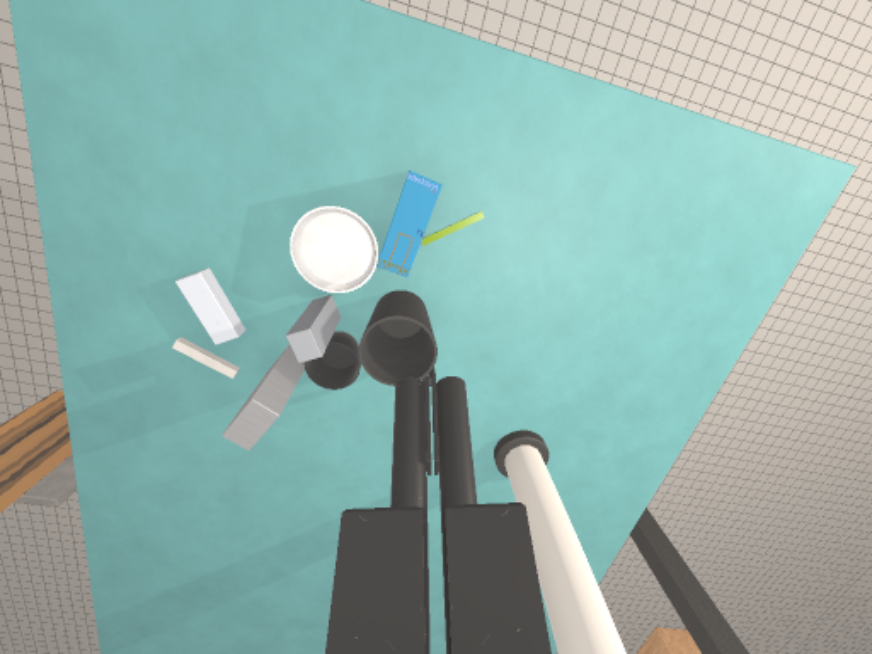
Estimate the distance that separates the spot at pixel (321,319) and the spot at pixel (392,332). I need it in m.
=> 0.120 meters
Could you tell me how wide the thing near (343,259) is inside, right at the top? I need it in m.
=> 0.103 meters
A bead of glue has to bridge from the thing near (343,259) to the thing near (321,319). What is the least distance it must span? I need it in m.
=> 0.008 meters
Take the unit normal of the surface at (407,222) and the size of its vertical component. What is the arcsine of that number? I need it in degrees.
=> 90°
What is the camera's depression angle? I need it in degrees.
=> 67°
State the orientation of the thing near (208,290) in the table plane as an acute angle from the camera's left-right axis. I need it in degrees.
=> 72°
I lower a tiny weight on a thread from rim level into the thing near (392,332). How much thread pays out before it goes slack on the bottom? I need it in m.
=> 0.115 meters
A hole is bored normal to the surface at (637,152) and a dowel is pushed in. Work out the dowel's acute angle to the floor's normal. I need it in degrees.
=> 0°
